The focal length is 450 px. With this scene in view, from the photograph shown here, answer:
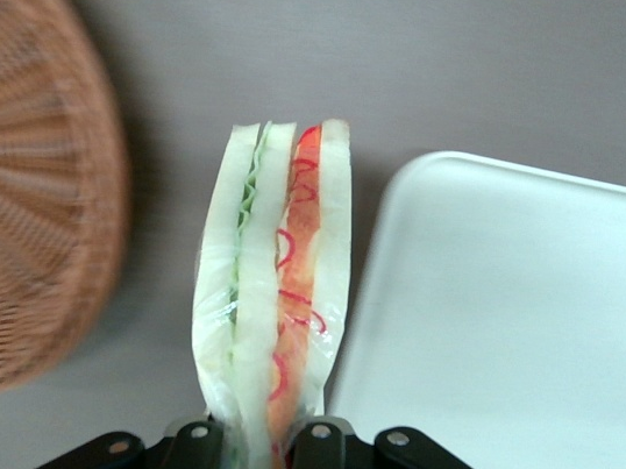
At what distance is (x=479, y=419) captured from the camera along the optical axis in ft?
1.01

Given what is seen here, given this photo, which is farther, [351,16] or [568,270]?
[568,270]

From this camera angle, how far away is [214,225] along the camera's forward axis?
0.14 meters

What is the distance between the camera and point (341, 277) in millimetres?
134

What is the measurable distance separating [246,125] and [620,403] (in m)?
0.30

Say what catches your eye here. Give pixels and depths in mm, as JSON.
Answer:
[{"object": "basket", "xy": [5, 189], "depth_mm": 267}, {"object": "tray", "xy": [517, 328], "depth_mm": 289}, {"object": "sandwich", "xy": [275, 304], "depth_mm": 130}]

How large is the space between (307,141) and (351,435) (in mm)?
99

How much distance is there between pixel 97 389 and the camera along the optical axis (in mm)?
321

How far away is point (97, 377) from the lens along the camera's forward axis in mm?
318

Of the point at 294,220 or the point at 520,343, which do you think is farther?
the point at 520,343

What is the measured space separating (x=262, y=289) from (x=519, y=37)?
0.675 feet

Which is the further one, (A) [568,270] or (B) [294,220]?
(A) [568,270]

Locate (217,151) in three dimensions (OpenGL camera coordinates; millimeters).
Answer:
(-57, 49, -267)

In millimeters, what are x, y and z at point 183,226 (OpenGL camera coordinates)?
(-81, 5, -281)

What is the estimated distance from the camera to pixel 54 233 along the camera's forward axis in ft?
0.90

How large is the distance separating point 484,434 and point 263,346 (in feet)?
0.83

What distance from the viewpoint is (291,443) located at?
0.373 ft

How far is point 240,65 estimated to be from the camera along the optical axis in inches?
10.02
